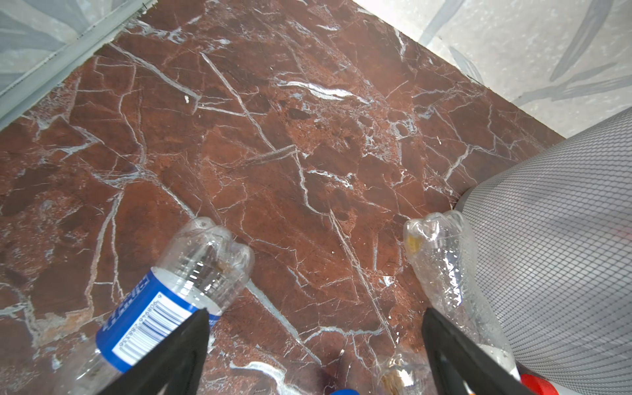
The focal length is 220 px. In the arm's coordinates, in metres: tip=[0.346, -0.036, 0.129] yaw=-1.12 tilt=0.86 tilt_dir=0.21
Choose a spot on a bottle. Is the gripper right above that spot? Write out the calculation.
Bottle: at (198, 276)
Going straight down, the gripper lands at: (278, 304)
Error right in the picture ≈ -0.060 m
Error up in the picture ≈ 0.021 m
Picture right, in the arm's axes = (cos(yaw), sin(yaw)) = (cos(-1.12), sin(-1.12)) = (0.436, -0.900)
Picture up, in the arm's axes = (-sin(yaw), cos(yaw)) = (0.900, 0.436)
Move = error right · picture right + error up · picture up = -0.060 · (0.436, -0.900) + 0.021 · (0.900, 0.436) = (-0.007, 0.063) m
Target = tip + move = (0.346, -0.036) + (-0.007, 0.063) = (0.339, 0.027) m
Length of the move = √((-0.007)² + 0.063²) = 0.063 m
Lined up (within 0.02 m)? 0.063 ≥ 0.02, so no
